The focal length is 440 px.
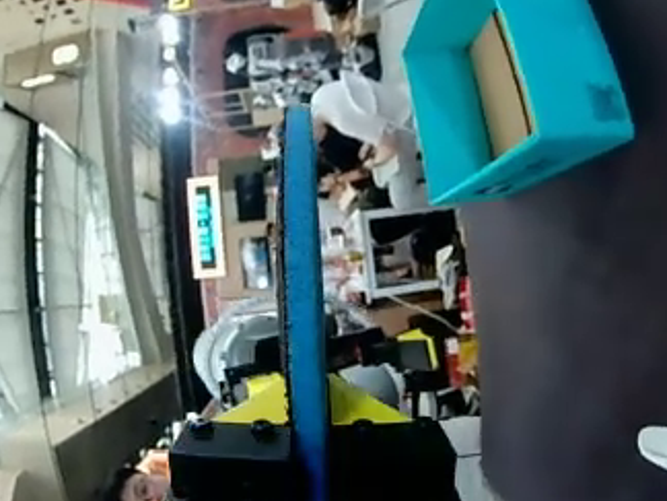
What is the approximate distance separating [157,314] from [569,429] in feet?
23.504

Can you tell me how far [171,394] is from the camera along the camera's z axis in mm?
6786

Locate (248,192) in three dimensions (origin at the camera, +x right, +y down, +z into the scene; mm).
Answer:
(-1392, -935, 6946)

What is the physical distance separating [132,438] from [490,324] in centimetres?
656.6

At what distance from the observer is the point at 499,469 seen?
840 mm

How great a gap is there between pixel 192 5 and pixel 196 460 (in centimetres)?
631.6

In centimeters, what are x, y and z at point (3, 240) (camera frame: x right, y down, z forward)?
(-441.3, -5.2, 458.8)

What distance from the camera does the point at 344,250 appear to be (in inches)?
111.95

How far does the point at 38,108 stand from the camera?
5.142m

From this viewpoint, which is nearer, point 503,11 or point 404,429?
point 404,429

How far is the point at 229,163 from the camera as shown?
689.5 centimetres

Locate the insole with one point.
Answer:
[301,269]

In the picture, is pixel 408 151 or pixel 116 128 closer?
pixel 408 151

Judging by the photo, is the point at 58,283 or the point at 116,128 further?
the point at 116,128

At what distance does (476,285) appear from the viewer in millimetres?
924

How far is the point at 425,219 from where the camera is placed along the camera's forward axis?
2742 mm

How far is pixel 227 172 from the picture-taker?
22.746 ft

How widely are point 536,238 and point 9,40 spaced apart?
278.74 inches
